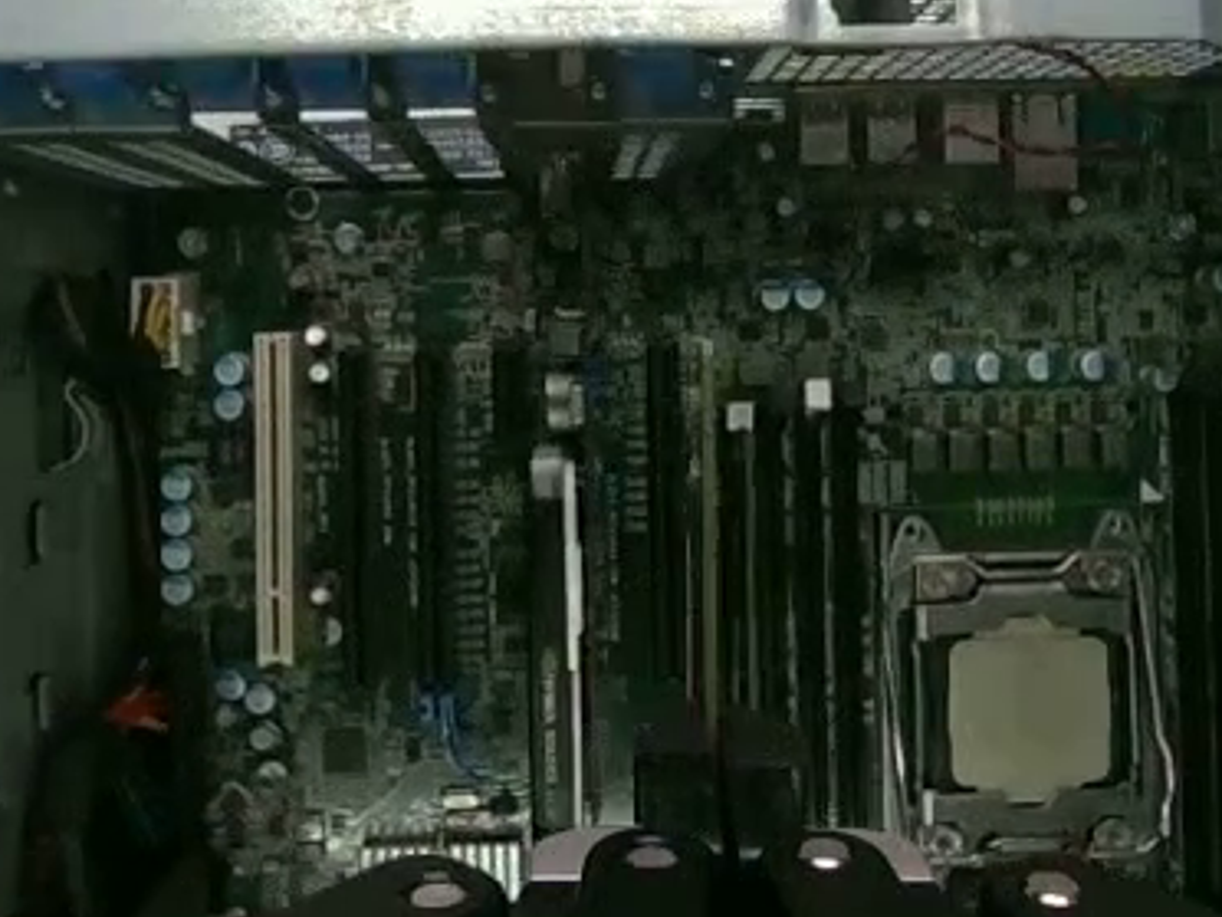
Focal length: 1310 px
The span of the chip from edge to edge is 0.044 meters.
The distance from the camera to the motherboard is 0.348 meters.
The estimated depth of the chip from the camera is 0.345 meters.
